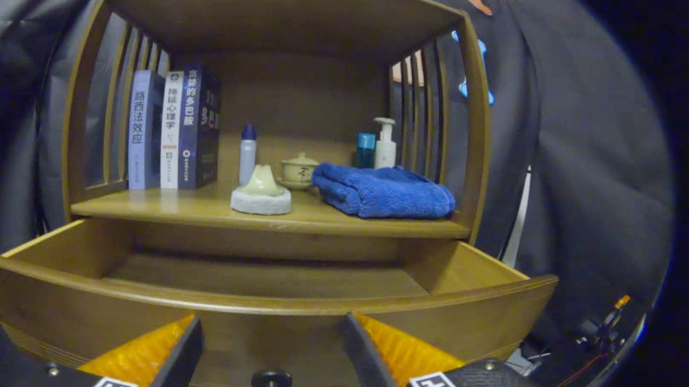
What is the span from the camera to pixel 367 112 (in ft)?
2.196

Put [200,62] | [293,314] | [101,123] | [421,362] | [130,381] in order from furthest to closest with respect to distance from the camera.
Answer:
[101,123] > [200,62] > [293,314] > [421,362] > [130,381]

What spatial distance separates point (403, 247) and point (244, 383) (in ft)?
1.342

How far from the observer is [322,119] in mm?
645

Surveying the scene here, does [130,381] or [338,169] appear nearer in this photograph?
[130,381]

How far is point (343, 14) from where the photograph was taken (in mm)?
404

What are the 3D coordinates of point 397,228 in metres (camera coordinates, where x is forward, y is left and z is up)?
(0.337, -0.067, -0.047)

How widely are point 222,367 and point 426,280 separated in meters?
0.355

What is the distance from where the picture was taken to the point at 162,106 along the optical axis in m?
0.421

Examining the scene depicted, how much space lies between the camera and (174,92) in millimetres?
405

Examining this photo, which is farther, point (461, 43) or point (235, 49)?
point (235, 49)

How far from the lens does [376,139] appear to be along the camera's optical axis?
0.677 metres

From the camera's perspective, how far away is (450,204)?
39.6cm

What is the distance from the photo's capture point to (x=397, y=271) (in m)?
0.473

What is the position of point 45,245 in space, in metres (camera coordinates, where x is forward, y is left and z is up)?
(0.152, 0.294, -0.052)

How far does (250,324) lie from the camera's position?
0.413 ft

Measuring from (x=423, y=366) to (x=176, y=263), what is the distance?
16.16 inches

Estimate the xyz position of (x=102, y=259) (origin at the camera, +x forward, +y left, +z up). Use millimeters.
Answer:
(270, 331, -101)

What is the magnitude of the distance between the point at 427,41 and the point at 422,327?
55.1 centimetres

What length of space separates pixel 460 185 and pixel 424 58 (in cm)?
46.0

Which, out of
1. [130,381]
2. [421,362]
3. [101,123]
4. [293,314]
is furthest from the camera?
[101,123]

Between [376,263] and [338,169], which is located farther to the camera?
[376,263]

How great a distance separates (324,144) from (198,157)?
0.302m
